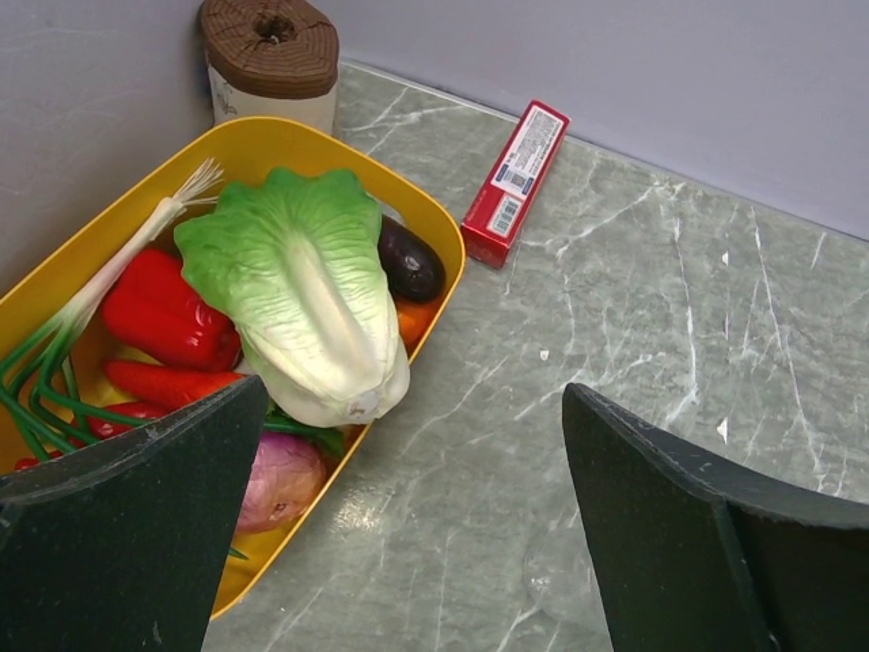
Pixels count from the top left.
**Question:** Panning which way, right or left, would carry the yellow basket at column 249, row 146 out of view before it ever reaches the centre?
**Answer:** right

**Question:** Suppose the yellow basket at column 249, row 146 moved straight down the image without any sideways drift. Would it end up in the left half of the frame?
**Answer:** yes

